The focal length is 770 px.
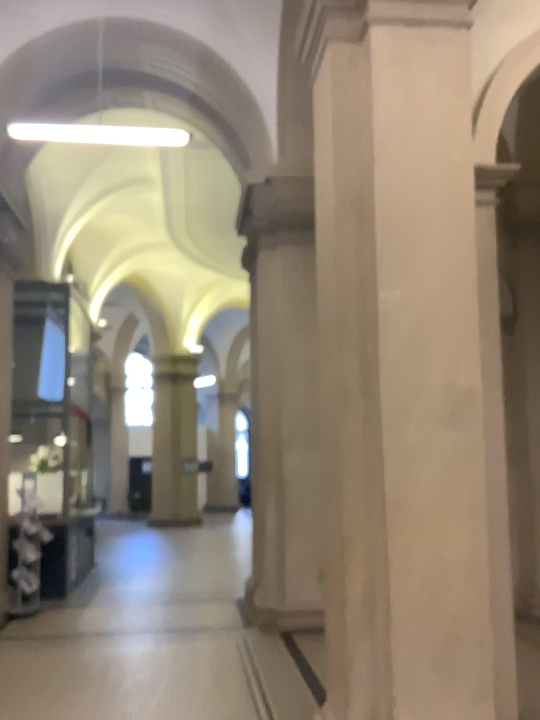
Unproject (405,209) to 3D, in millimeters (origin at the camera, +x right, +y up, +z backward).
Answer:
(701, 783, -4019)

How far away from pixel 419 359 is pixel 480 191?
3.27 ft

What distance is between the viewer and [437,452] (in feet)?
12.8

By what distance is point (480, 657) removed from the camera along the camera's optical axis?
12.7ft

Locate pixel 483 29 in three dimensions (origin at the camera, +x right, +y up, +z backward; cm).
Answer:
(122, 188, -442)

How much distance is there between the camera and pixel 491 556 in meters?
4.01

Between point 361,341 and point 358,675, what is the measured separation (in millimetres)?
1716

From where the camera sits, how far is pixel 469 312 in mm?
4041

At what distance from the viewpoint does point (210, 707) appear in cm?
483

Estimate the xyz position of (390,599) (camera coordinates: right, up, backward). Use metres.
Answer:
(0.60, -1.19, -3.78)

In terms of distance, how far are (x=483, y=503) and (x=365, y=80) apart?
91.0 inches

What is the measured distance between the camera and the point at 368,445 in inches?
155

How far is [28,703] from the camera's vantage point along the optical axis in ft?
16.1

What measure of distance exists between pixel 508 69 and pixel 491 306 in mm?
1357

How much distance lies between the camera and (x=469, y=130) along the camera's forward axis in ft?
13.8

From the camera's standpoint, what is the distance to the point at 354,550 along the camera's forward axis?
402 centimetres

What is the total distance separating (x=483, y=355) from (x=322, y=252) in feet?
3.64

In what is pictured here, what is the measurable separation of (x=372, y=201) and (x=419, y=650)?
7.43 ft
